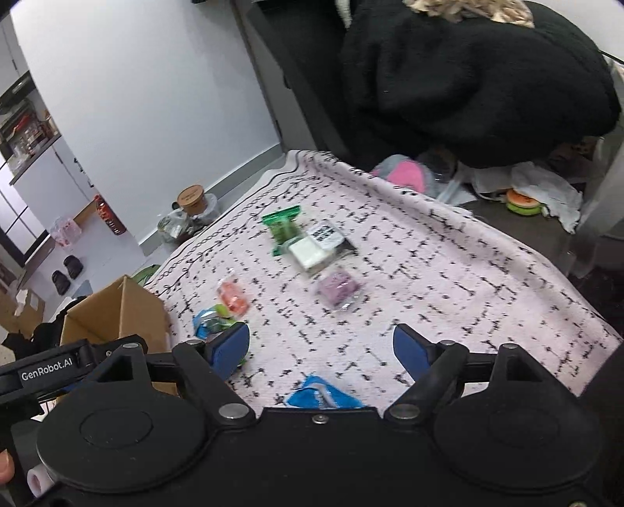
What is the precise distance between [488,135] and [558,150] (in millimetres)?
239

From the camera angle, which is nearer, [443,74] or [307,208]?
[443,74]

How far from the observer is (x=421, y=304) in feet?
0.949

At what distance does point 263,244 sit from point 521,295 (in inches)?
13.28

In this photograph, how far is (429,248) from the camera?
1.076 feet

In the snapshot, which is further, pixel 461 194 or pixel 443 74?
pixel 461 194

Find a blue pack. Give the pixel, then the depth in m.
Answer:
[324, 396], 0.241 m

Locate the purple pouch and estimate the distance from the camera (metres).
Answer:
[337, 289], 0.301 metres

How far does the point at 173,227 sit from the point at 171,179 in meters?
0.269

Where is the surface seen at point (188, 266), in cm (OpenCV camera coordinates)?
(-20.6, 1.7, 42.5)

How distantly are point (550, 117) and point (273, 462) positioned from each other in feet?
1.343

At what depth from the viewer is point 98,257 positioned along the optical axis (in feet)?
4.666

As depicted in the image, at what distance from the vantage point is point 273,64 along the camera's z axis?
43.04 inches

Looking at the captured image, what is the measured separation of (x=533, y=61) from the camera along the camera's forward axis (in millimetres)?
216

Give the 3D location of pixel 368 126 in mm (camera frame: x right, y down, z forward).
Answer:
(71, -189, 393)

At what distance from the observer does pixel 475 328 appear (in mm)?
253

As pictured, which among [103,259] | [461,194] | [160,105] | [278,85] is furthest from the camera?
[103,259]

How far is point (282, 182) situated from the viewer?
487 mm

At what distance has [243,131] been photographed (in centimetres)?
135.2
